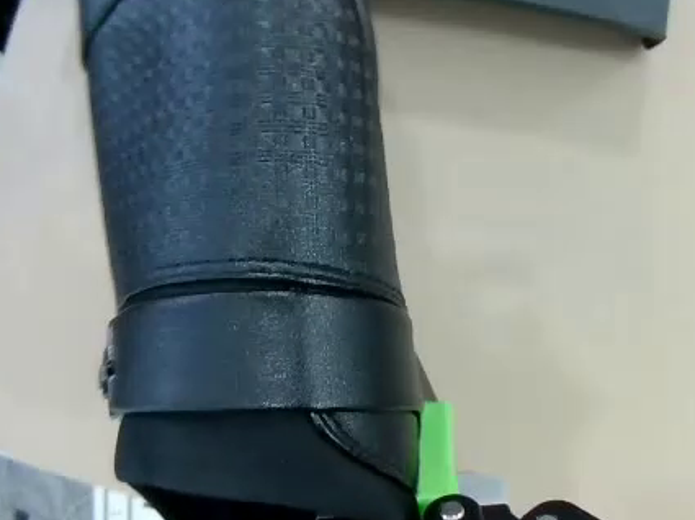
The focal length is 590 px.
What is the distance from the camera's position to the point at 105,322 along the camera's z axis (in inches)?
16.39

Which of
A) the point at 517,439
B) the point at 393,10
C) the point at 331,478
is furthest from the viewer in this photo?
the point at 393,10

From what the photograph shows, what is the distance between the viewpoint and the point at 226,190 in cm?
10.7

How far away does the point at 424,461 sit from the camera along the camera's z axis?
0.121m

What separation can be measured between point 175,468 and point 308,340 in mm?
34

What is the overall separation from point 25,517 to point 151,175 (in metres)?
1.759

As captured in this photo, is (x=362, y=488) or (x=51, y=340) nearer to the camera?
(x=362, y=488)

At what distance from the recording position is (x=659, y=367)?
0.357 meters

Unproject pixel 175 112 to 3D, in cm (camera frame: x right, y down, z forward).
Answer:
(-3.4, -2.9, 11.1)

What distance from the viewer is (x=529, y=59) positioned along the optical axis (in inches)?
15.05

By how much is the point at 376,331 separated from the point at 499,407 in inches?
11.34

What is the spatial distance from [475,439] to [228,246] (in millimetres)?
311

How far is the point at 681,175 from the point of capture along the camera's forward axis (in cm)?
36.2

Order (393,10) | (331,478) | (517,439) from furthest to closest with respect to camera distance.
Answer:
(393,10) → (517,439) → (331,478)

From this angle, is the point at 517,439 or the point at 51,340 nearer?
the point at 517,439

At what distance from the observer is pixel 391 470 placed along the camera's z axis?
0.106m

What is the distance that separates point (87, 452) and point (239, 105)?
0.396 m

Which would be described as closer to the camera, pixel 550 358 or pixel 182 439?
pixel 182 439

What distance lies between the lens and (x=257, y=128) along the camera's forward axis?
109 millimetres

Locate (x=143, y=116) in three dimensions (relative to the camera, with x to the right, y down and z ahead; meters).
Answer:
(-0.042, -0.029, 0.114)

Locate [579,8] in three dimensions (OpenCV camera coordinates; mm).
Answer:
(136, -152, 316)

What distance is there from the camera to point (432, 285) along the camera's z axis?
0.383 meters

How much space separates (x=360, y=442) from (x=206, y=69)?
3.00 inches
